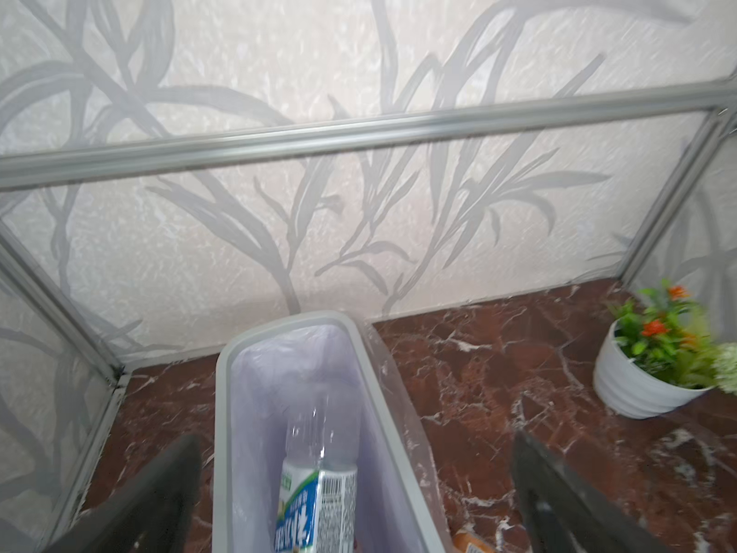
Question: What distance is the spot at (606, 93) from the camera at? Give it in millimeters.
Answer: 523 millimetres

Question: Compute the norm of the vector from the spot at (166, 416) to the spot at (567, 281). Give it in millimeters.
Answer: 904 millimetres

Question: Distance from the spot at (38, 231) to the spot at (412, 349)? Give it in millimeters.
Answer: 654 millimetres

